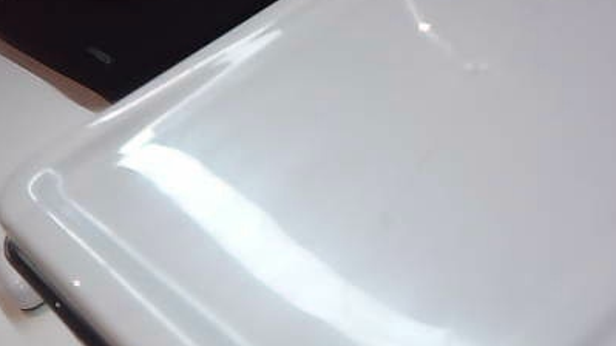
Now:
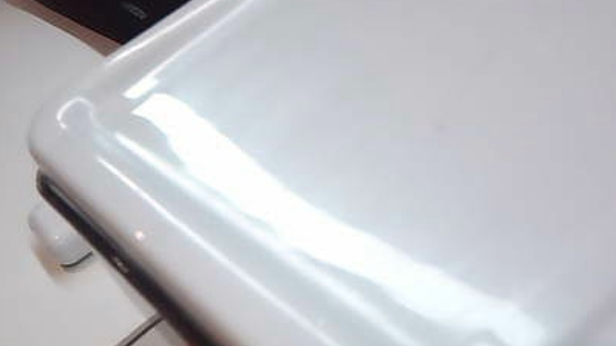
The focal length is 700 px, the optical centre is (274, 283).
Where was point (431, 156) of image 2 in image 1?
[379, 246]
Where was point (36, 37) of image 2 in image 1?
[0, 76]
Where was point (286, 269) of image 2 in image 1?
out of view
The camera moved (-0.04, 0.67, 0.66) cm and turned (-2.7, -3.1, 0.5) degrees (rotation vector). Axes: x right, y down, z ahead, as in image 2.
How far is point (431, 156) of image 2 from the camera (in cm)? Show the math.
Match in image 1: (379, 246)
Lens distortion: small
With the camera's turn undone = (379, 246) rotated by (2.7, 3.1, -0.5) degrees = (418, 211)
Shift in y = 211 − 156 = 55 px
Pixels from centre = 211 − 283 = -72 px
Depth = (focal length × move down − pixels from centre × move ahead) / shift = (700 × 0.67 − (-72) × 0.66) / 55 = (469 − (-47.52)) / 55 = 516.52 / 55 = 9.4 cm
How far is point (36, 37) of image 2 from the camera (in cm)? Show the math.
Match in image 1: (0, 76)
Lens distortion: small
With the camera's turn undone = (0, 76) rotated by (2.7, 3.1, -0.5) degrees = (37, 46)
Shift in y = 46 − 37 = 9 px, too small to triangulate
Estimated depth ≈ 65.8 cm
